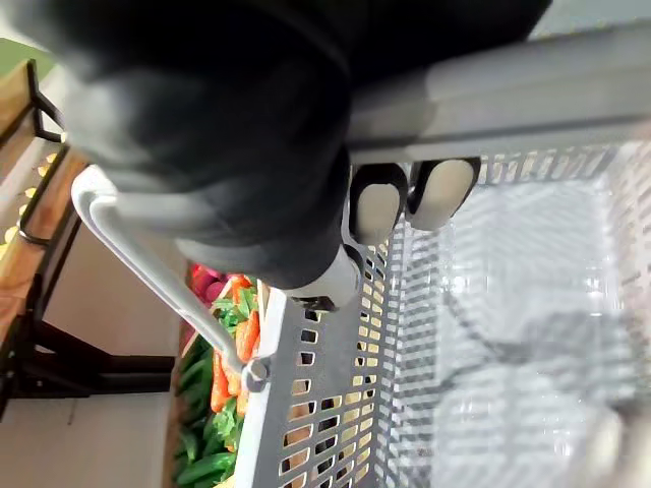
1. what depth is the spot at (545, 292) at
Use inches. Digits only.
11.0
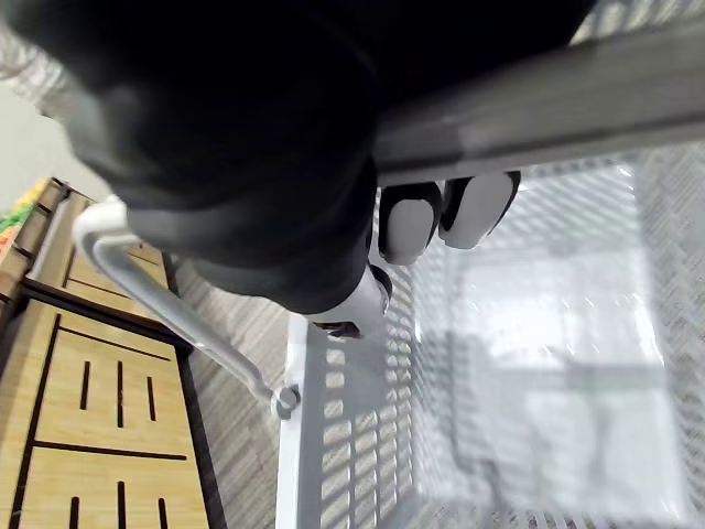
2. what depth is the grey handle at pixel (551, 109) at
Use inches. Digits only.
2.4
